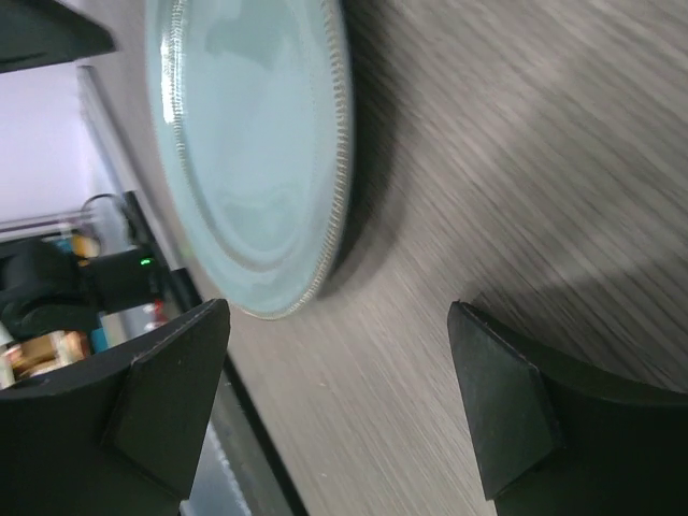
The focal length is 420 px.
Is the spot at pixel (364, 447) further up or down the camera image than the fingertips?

Down

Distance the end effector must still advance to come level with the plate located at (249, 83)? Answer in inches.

Approximately 5.3 in

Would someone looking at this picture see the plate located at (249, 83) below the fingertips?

No

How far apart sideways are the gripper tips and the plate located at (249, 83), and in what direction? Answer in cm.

Left: 4.9 cm

